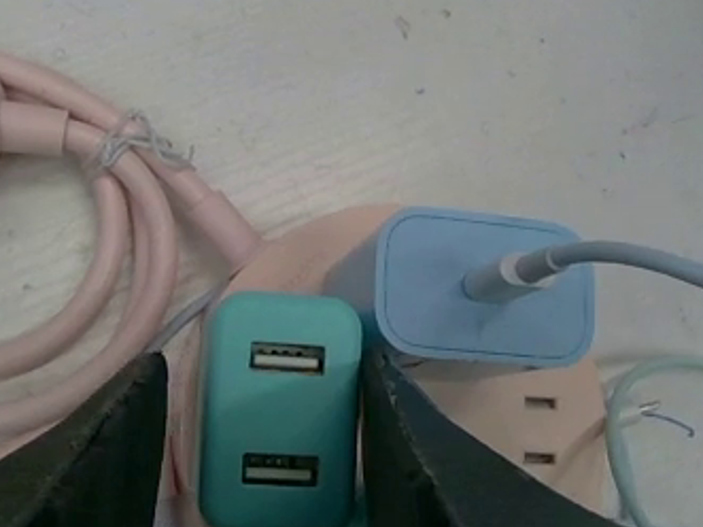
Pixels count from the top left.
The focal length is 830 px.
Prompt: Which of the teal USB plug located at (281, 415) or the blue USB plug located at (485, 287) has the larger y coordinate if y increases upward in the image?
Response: The blue USB plug.

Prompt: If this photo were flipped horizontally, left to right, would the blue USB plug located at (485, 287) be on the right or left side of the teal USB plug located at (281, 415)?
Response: Left.

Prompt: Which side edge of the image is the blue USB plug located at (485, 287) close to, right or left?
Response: Right.

